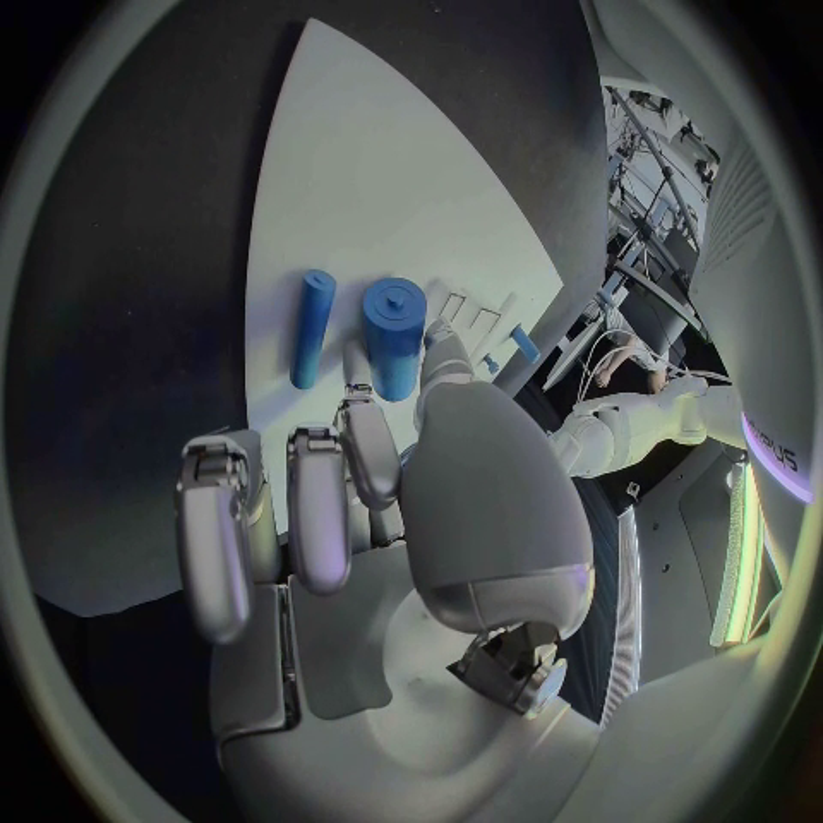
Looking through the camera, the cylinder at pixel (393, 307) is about 4.3 inches away.
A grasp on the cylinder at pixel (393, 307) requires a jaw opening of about 1.1 inches.
